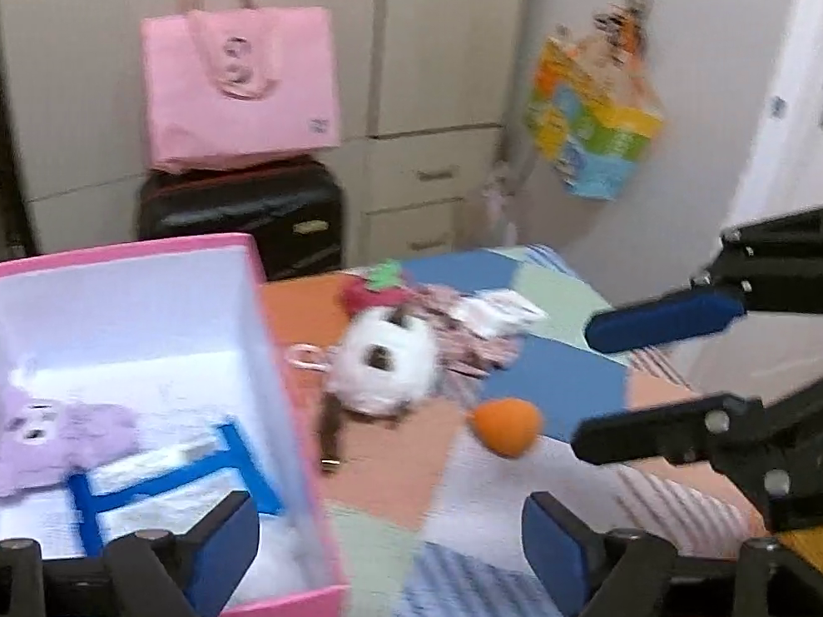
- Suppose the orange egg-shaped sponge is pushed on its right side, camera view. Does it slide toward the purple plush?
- Yes.
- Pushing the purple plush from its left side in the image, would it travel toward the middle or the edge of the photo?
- The middle.
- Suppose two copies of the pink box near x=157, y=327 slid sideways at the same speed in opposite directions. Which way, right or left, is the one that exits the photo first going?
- Left.
